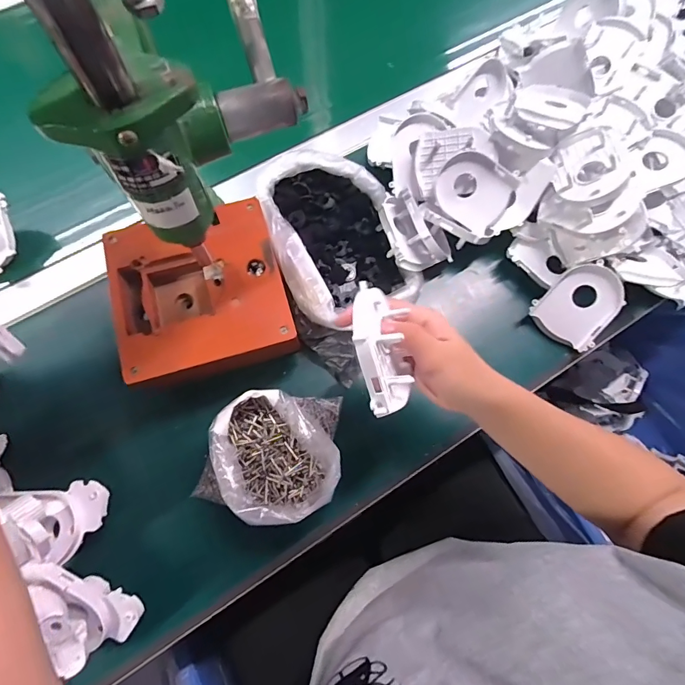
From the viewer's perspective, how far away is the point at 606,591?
25.3 centimetres

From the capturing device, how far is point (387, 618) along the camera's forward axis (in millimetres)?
341

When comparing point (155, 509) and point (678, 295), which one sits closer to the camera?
point (155, 509)

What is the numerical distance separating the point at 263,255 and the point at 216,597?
0.317 meters

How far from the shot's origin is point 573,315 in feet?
1.400

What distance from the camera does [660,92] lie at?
1.545 feet

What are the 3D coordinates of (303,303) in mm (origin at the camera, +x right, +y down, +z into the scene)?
(-37, -37, 397)

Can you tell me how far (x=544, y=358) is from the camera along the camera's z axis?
44.8 centimetres

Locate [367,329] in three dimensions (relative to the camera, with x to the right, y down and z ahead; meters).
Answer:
(0.016, -0.008, 0.268)

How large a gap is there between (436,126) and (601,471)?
36.9cm

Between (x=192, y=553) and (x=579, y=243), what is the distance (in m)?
0.487

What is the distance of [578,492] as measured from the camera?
35.8cm

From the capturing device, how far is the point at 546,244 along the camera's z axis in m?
0.447

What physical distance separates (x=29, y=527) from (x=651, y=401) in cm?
97.6

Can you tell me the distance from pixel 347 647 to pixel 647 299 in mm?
455

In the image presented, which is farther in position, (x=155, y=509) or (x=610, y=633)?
(x=155, y=509)

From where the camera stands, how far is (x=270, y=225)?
1.361ft

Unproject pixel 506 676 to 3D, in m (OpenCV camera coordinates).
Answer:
(0.098, 0.200, 0.249)

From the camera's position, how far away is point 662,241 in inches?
18.19

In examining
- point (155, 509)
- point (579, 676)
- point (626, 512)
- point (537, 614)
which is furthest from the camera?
point (155, 509)

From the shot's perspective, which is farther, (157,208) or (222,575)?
(222,575)

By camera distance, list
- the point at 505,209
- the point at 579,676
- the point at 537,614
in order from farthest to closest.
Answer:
the point at 505,209
the point at 537,614
the point at 579,676

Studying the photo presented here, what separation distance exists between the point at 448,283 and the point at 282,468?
0.271 m
